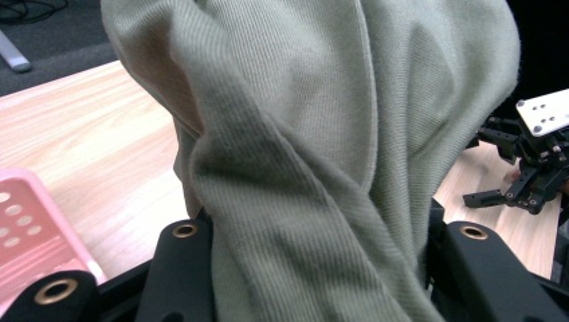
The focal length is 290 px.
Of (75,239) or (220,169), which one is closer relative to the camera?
(220,169)

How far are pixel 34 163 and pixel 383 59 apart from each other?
364 mm

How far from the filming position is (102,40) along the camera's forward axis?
1.605 m

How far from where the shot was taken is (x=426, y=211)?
0.241ft

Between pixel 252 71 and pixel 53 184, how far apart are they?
318 mm

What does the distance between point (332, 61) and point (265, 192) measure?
0.125 ft

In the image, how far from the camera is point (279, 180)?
0.061 meters

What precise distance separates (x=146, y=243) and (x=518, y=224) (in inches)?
17.49

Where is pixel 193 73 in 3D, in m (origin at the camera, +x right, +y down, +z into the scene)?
(-0.019, -0.019, 0.062)

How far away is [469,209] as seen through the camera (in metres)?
0.375

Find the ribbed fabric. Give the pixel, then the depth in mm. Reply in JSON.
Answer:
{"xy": [316, 167], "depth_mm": 62}

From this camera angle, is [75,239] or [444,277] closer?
[444,277]

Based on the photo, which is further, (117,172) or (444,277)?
(117,172)

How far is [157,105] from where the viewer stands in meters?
0.381

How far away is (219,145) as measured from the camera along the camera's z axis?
61mm

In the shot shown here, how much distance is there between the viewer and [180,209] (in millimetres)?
296

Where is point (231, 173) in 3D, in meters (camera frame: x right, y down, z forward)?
(-0.012, 0.003, 0.064)

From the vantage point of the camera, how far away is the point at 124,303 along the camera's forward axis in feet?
0.219
